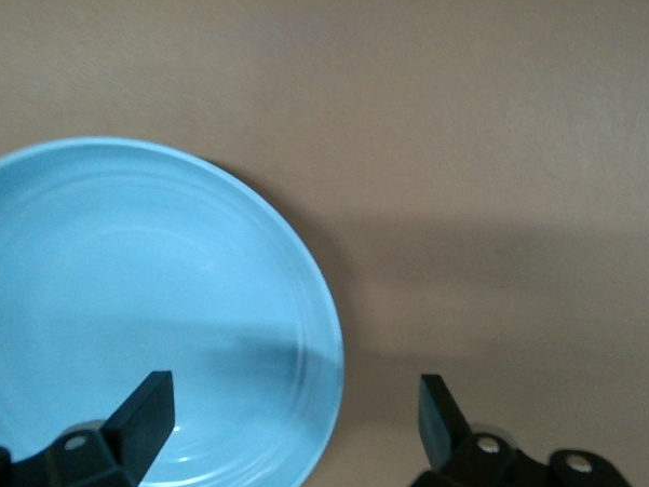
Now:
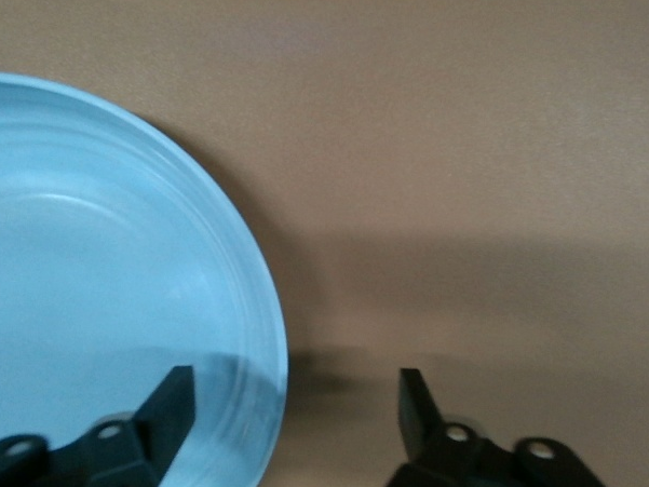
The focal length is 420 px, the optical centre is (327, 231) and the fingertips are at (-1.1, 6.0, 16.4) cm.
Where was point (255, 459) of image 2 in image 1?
[320, 428]
